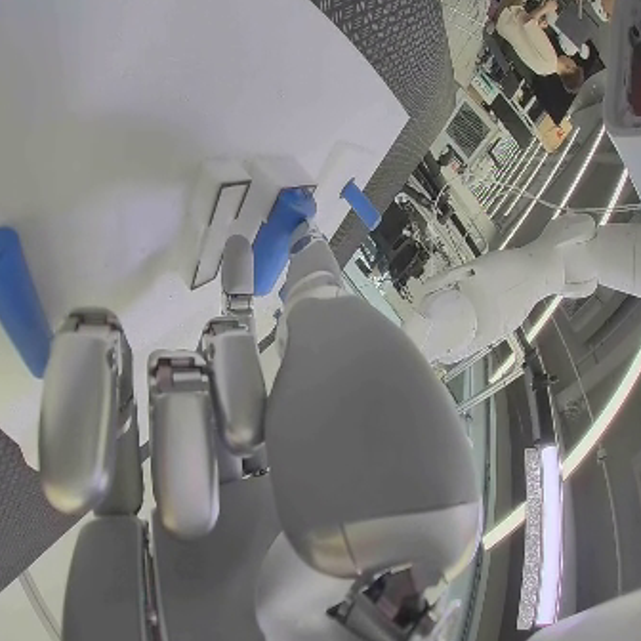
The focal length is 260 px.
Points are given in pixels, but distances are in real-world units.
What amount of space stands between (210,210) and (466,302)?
0.34 meters

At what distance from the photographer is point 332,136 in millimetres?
161

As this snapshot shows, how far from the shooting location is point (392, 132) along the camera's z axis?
25.3cm

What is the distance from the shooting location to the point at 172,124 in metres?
0.07

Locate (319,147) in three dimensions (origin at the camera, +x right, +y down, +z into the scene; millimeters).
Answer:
(1, -93, 157)

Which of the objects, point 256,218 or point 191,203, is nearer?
point 191,203

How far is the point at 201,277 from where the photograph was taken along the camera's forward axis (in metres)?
0.12

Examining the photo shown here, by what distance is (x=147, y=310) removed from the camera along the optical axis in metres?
0.12

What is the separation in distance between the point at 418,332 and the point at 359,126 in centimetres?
22.8

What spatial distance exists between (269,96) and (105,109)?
0.228ft

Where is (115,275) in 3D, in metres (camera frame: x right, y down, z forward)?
(-0.085, -0.015, 0.084)

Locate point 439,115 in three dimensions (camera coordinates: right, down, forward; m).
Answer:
(0.229, -0.299, 0.394)

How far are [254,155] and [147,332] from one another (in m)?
0.10

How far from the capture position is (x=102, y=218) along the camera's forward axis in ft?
0.21

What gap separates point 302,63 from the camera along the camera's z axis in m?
0.09

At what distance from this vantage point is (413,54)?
0.537ft

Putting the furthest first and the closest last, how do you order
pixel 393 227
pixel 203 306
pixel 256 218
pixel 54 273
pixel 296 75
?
1. pixel 393 227
2. pixel 203 306
3. pixel 256 218
4. pixel 296 75
5. pixel 54 273

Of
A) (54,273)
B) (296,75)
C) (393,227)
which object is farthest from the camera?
(393,227)

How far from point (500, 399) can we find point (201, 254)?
2.69m

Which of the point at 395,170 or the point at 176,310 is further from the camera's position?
the point at 395,170

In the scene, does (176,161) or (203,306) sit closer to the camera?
(176,161)

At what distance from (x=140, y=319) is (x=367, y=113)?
199mm

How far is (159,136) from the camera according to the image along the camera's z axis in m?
0.07
